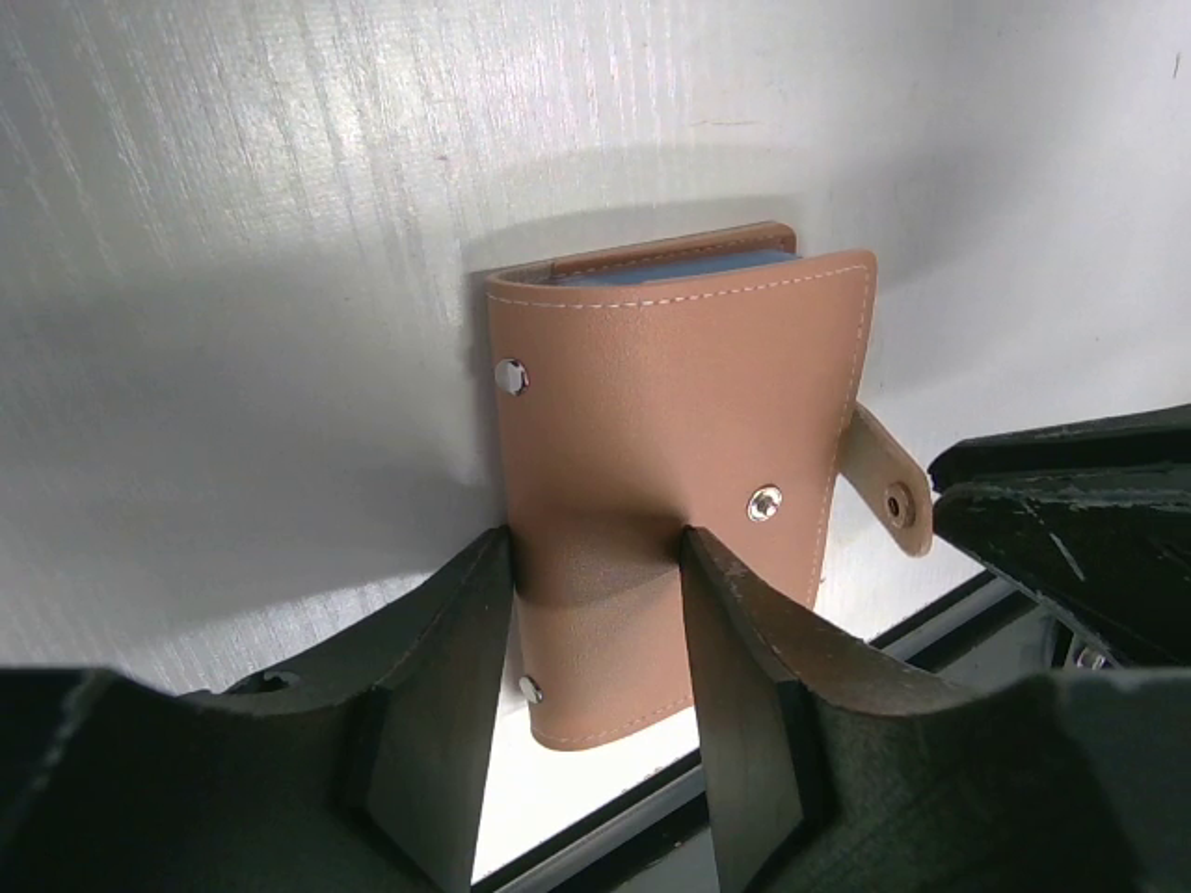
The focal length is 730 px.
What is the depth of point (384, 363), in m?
0.12
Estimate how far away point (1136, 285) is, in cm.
24.6
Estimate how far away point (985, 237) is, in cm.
19.6
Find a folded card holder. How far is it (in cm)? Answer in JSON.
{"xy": [680, 412], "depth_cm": 13.5}
